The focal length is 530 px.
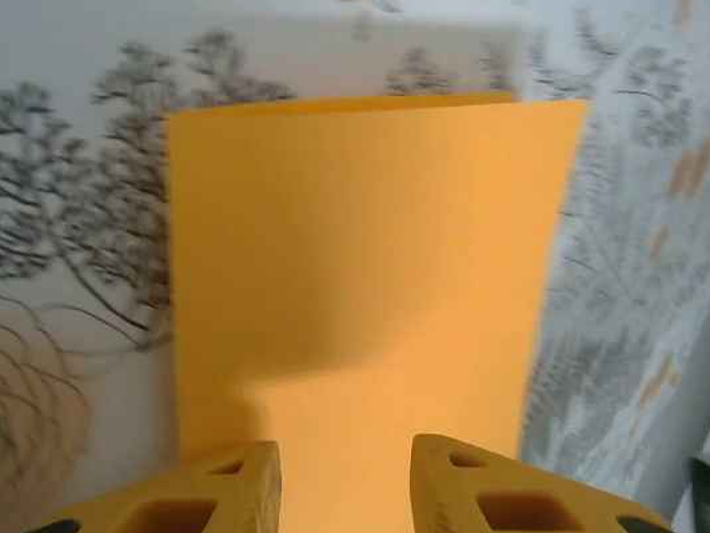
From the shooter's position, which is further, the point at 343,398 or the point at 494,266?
the point at 494,266

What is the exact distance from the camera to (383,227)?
0.105m

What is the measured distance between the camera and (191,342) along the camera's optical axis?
3.31 inches

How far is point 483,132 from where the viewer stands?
0.395 ft

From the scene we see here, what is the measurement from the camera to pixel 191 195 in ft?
0.249

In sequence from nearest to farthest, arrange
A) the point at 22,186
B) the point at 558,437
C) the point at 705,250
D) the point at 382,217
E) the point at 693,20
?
the point at 22,186
the point at 382,217
the point at 693,20
the point at 558,437
the point at 705,250

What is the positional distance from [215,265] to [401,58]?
5.3cm

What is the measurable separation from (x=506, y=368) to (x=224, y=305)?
0.112 meters

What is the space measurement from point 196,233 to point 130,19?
0.030 meters

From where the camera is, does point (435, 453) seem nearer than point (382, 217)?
Yes

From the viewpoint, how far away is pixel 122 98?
0.215ft

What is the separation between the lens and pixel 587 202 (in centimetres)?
19.6

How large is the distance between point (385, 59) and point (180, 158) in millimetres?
45

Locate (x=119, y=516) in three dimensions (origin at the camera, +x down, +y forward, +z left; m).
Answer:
(0.031, 0.065, 0.030)

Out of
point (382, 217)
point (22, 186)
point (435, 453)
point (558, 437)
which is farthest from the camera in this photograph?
point (558, 437)

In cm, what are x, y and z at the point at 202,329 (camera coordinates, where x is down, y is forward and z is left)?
(1.0, 8.4, 2.5)

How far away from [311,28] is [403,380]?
0.082 m

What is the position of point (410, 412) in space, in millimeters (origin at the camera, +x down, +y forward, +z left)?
(37, 136, -14)

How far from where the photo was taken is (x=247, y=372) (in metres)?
0.094

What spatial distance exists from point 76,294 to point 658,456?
0.726 meters

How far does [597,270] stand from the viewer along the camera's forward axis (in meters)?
0.230

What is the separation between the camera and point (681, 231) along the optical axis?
32.5 centimetres

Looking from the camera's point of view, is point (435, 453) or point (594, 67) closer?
point (435, 453)
